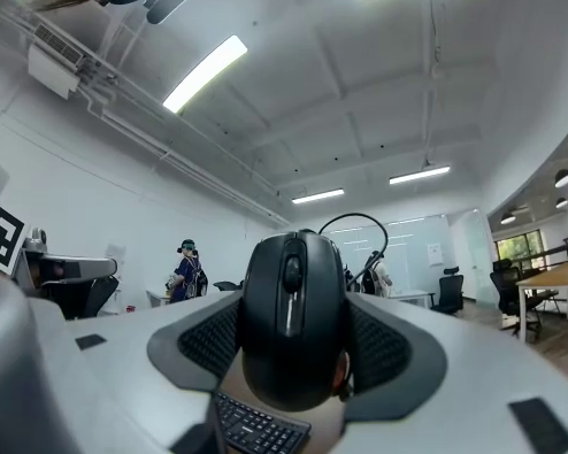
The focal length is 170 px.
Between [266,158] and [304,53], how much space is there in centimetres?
241.6

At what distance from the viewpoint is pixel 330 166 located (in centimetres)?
385.5

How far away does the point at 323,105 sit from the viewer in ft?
8.07

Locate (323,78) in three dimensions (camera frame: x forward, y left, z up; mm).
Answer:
(2014, -577, 2201)

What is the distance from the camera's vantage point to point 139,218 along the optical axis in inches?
91.72

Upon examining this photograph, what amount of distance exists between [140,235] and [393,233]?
4.98 metres

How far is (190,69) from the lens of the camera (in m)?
1.74

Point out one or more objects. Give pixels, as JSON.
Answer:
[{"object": "mouse", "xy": [291, 306]}]

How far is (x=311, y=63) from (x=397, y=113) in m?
1.77

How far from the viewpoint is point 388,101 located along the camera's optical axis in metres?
2.18

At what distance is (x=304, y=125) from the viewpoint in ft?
8.97

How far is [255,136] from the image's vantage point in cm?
321.7

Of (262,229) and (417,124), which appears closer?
(417,124)

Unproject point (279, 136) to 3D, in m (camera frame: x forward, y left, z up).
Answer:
(2.993, 0.087, 1.701)

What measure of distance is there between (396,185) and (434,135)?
1563 mm

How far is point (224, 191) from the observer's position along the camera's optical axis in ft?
11.02

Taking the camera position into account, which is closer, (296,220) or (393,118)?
(393,118)

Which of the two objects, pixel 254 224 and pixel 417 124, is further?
pixel 254 224
